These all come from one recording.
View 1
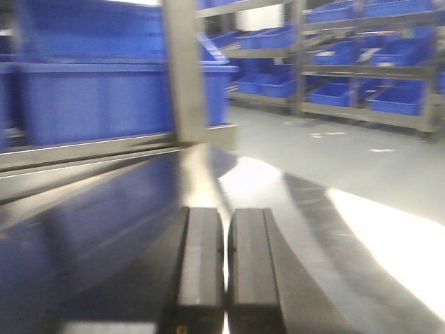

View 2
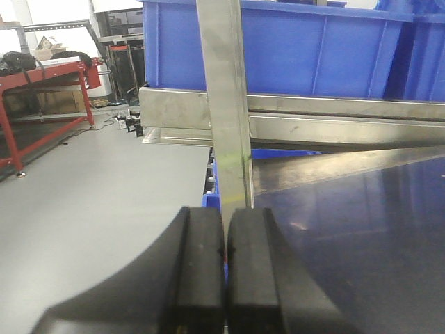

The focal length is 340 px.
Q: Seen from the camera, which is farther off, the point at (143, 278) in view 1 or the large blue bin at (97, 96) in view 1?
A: That would be the large blue bin at (97, 96) in view 1.
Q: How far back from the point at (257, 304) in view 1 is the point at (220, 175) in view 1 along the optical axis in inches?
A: 19.7 inches behind.
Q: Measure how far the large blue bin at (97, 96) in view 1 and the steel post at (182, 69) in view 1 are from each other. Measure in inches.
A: Straight line: 6.8 inches.
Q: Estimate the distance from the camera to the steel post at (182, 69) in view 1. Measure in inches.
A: The depth is 27.4 inches.
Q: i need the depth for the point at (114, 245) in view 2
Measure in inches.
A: Maybe 65.3 inches.
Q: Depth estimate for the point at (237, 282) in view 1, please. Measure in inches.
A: It's 3.2 inches away.
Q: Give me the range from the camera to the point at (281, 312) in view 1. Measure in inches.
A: About 2.7 inches from the camera.
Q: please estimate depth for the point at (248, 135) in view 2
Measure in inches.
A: About 22.8 inches from the camera.
